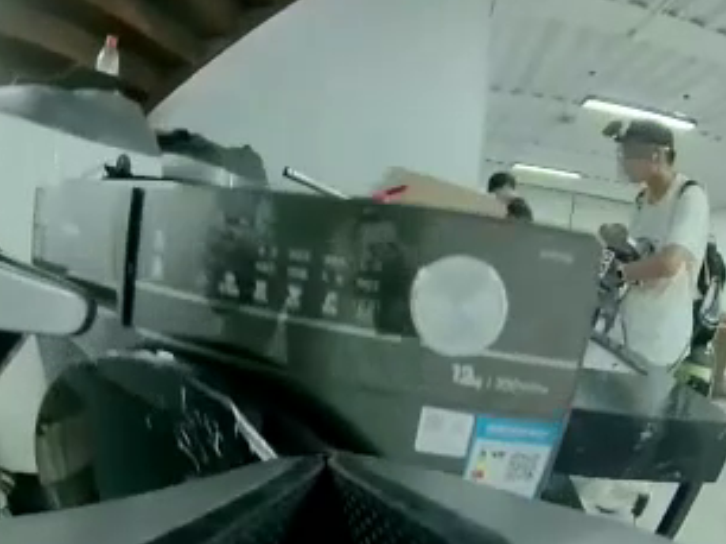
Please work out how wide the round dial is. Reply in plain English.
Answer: The round dial is roughly 6.5 centimeters across.
